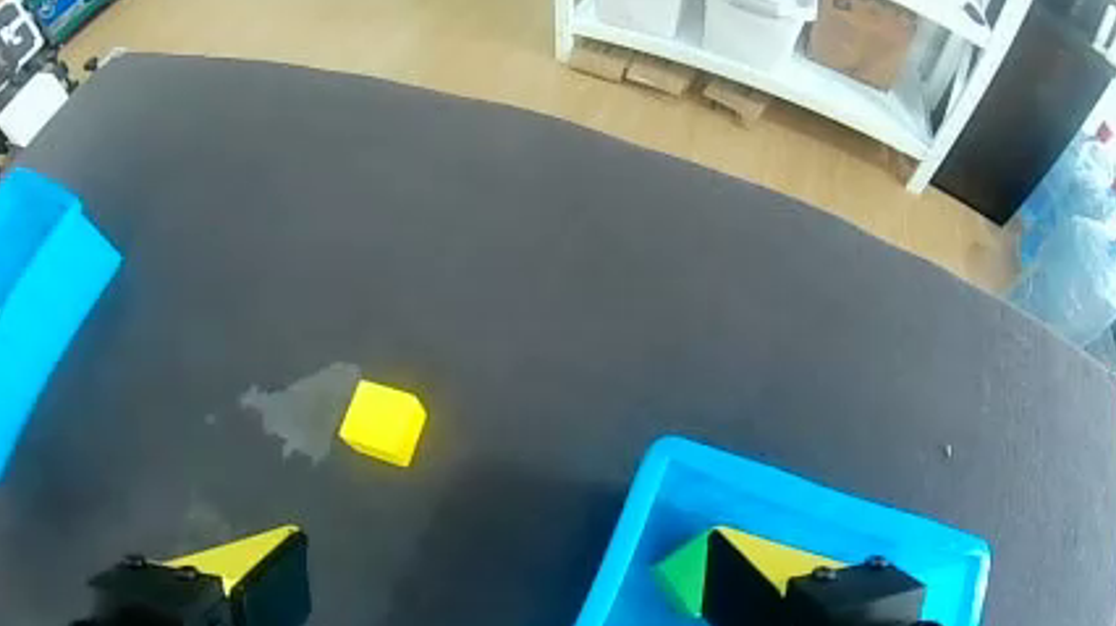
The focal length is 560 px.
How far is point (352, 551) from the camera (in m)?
0.253
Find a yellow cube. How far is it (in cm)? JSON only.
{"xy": [383, 425], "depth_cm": 25.2}
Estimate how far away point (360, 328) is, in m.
0.308
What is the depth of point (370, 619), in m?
0.238
